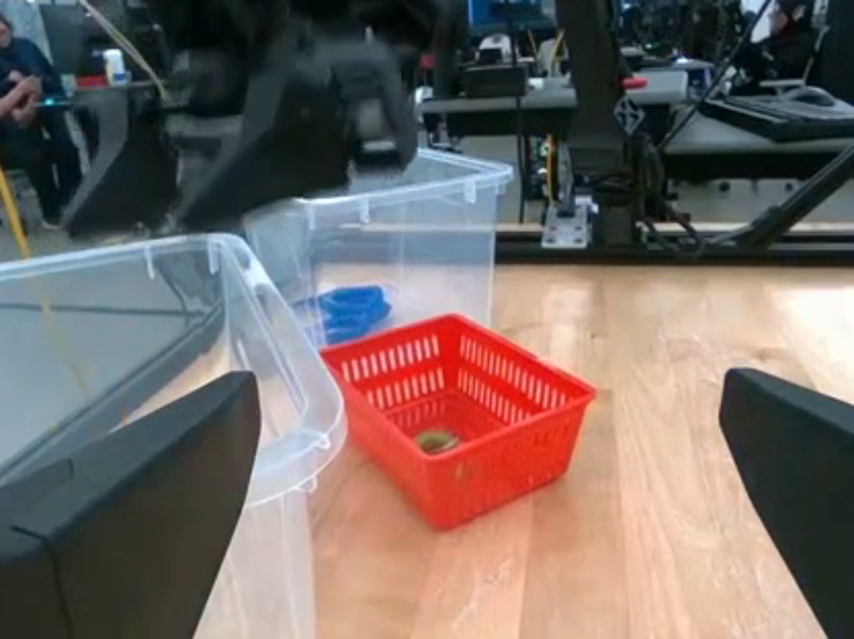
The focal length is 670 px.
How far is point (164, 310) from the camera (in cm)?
37.3
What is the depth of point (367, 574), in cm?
31.6
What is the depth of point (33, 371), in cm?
35.7
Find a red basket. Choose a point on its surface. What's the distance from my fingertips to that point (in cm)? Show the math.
Where the fingertips would meet: pixel (484, 393), depth ≈ 11.0 cm
Red basket: pixel (433, 375), depth ≈ 46.1 cm
Ahead = object depth − fingertip depth = 46.1 − 11.0 = 35.1 cm
Right of the fingertips ≈ -0.3 cm
Down from the fingertips ≈ 4.9 cm
Total distance = √(ahead² + right² + down²) = √(35.1² + (-0.3)² + 4.9²) = 35.4 cm
